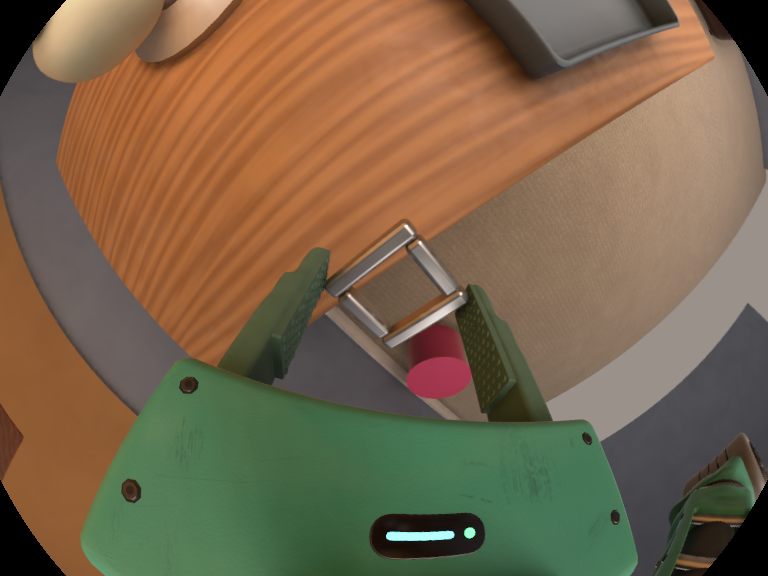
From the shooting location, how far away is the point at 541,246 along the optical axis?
3.520 ft

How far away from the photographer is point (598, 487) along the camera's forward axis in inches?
1.26

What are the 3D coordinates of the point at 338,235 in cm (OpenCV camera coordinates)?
(-4.3, -5.0, 23.9)

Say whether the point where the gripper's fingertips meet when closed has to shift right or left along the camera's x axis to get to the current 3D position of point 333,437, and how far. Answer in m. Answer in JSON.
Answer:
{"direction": "left", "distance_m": 0.016}

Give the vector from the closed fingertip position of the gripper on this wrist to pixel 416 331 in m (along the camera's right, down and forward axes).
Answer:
(0.011, 0.029, -0.007)

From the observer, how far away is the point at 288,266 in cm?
25.8

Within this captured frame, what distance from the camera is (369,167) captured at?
0.206 m

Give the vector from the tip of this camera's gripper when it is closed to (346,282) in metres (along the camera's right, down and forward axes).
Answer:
(-0.026, 0.002, -0.020)

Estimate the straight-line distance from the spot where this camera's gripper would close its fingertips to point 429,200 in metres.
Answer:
0.107

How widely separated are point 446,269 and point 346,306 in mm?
54

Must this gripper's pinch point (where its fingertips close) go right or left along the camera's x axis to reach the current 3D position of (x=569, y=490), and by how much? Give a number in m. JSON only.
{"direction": "right", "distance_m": 0.032}

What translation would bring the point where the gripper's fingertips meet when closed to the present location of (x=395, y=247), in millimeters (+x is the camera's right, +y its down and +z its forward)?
(-2, -13, -31)

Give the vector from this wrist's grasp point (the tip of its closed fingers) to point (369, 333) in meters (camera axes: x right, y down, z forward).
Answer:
(-0.086, 0.250, 1.235)

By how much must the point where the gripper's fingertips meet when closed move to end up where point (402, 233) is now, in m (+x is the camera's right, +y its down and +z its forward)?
(0.001, -0.019, -0.034)

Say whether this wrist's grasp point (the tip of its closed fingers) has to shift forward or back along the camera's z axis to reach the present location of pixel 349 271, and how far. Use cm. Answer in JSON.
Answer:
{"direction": "back", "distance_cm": 2.3}

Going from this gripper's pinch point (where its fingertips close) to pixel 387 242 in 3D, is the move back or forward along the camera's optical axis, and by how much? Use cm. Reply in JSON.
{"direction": "back", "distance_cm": 3.2}

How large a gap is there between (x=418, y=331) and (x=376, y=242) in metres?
0.055

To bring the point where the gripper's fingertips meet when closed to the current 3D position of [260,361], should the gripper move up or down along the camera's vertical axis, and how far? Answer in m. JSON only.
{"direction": "down", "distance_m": 0.026}

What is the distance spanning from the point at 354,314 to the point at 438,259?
0.052 metres

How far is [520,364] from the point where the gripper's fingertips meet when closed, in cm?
8.2
